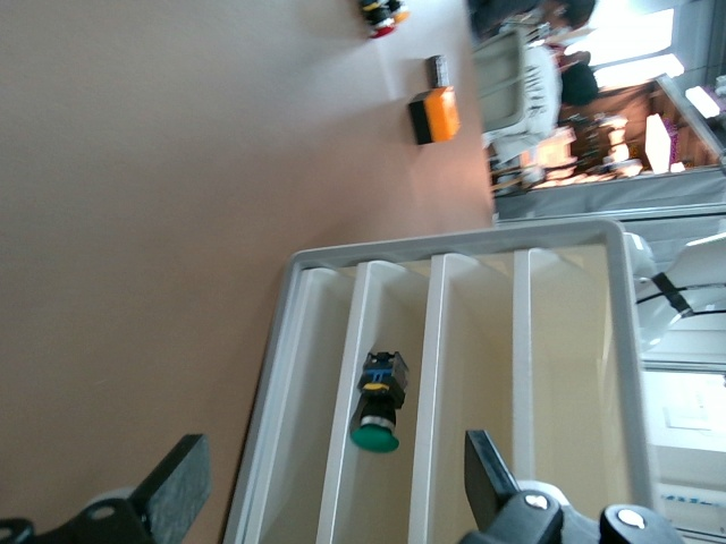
the button at (376, 407) depth estimate (mm) = 351
left or right the button at (376, 407) = right
